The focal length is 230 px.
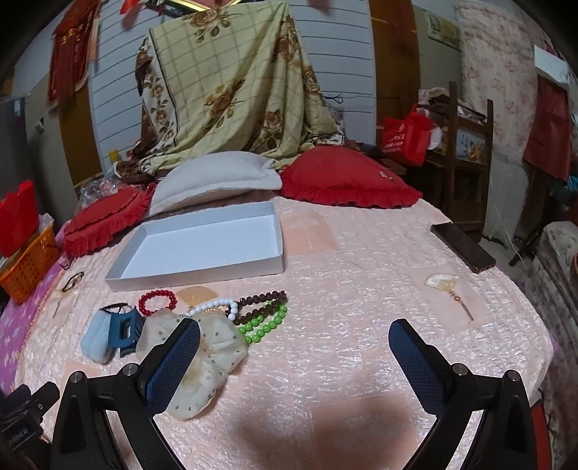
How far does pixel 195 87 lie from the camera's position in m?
0.892

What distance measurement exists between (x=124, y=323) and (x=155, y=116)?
1107 millimetres

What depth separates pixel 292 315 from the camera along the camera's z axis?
0.275 metres

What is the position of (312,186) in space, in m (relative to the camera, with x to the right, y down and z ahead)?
(0.062, -0.128, 0.583)

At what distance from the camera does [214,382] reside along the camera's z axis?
178 mm

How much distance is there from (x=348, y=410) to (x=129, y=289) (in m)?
0.389

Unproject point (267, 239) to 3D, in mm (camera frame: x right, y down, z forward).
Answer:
(-42, 9, 429)

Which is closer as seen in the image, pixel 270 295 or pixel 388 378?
pixel 388 378

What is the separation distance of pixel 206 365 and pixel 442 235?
18.82 inches

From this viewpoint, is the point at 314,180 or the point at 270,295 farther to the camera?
the point at 314,180

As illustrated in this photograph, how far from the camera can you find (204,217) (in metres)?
0.499

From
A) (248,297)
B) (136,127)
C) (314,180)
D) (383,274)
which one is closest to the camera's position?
(248,297)

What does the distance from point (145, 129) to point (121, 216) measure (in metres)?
0.718

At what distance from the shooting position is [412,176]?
1.126 meters

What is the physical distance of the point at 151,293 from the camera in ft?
1.016

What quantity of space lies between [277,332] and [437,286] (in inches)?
9.93

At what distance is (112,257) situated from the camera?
41.2 cm

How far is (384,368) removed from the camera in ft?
0.643

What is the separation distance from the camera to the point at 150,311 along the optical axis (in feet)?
0.928

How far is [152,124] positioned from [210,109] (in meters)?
0.329

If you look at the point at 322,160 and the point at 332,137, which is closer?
the point at 322,160

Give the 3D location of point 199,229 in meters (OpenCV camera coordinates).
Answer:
(-0.205, -0.015, 0.487)

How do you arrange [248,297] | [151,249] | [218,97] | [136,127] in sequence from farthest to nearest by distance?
[136,127] → [218,97] → [151,249] → [248,297]
